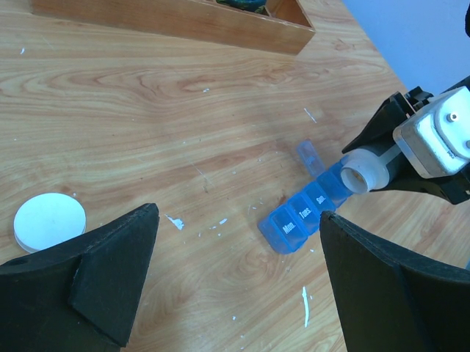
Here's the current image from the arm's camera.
<question>how far left or right do the fingers have to go to be in line with the round white cap at pixel (49, 219)
[1] right 12 cm [2] left 12 cm</question>
<answer>2</answer>
